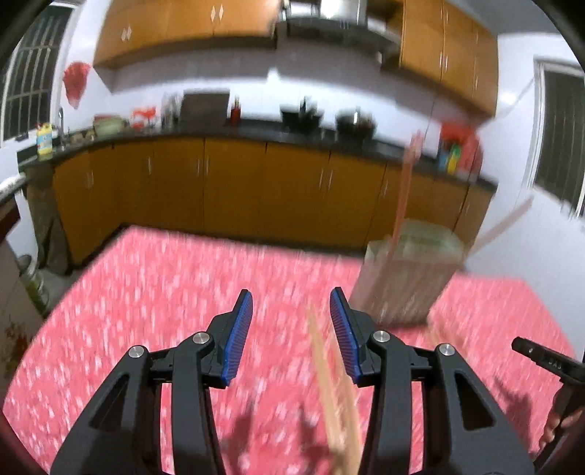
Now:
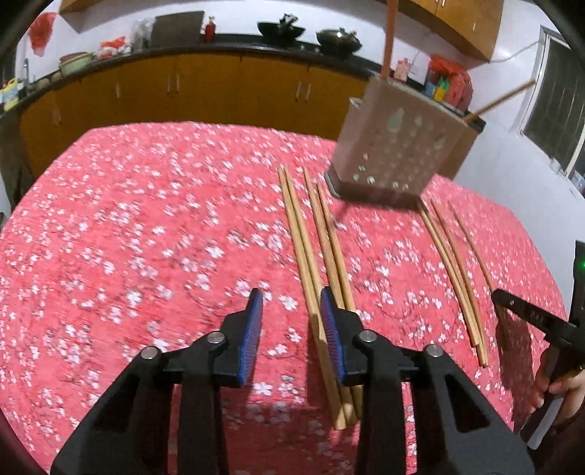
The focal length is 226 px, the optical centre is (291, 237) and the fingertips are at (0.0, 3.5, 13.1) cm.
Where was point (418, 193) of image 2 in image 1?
[427, 310]
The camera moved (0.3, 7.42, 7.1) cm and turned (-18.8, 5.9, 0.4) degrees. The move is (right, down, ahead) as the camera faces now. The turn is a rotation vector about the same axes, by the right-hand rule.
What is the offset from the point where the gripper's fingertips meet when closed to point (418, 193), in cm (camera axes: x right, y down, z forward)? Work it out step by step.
Match in image 1: (427, 310)
Lens distortion: too large to triangulate
Depth by eye: about 26.2 cm
Right of the camera: about 16.7 cm
Down from the camera: about -5.8 cm
From the fingertips = (right, down, depth) - fingertips = (16.7, -5.8, 26.2) - (0.0, 3.5, 13.1) = (16.7, -9.3, 13.1) cm
Between the fingers? no
